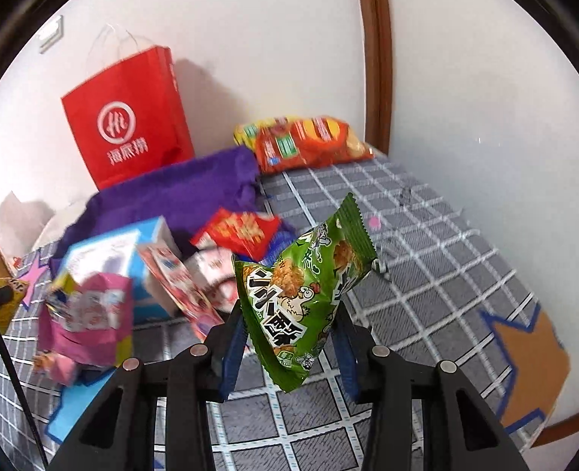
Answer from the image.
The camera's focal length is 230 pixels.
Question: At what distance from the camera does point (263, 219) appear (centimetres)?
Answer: 21.2 centimetres, roughly.

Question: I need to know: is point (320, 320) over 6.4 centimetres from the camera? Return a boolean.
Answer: True

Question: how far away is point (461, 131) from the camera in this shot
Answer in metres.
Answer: Maybe 0.321 metres.

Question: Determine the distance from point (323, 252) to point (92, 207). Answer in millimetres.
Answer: Straight line: 466 millimetres.

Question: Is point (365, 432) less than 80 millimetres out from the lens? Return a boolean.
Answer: False

